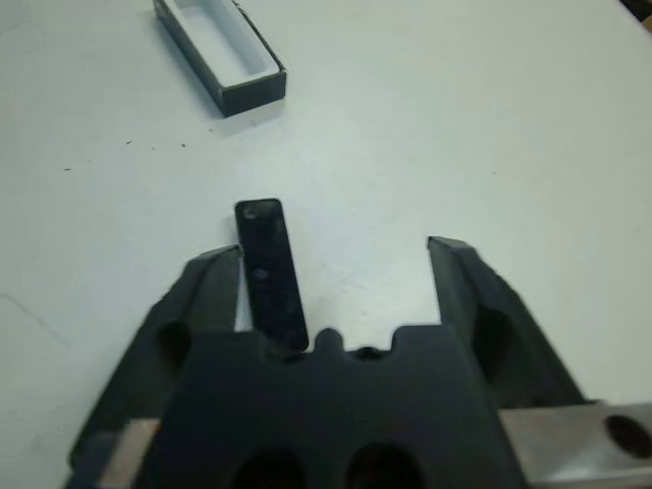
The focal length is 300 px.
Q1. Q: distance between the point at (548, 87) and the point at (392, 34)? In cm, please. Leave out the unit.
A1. 16.8

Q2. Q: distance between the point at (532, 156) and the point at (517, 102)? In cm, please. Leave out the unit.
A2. 6.0

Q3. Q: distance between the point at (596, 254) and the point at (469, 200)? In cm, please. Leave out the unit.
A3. 11.9

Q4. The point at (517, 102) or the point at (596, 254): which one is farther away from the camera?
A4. point at (517, 102)

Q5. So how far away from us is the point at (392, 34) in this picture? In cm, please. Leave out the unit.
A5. 27.3

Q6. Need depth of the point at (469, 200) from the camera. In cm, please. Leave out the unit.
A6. 23.2

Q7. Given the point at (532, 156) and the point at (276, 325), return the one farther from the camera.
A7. point at (532, 156)

